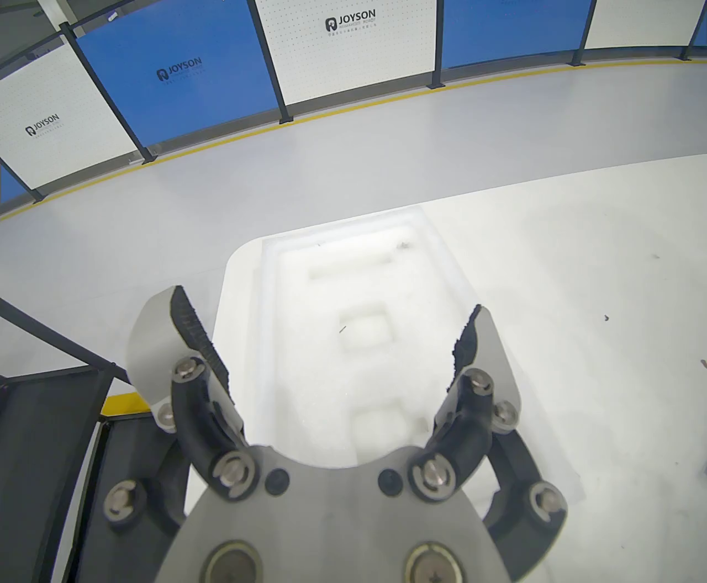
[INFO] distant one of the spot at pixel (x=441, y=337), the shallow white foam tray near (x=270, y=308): the shallow white foam tray near (x=270, y=308)
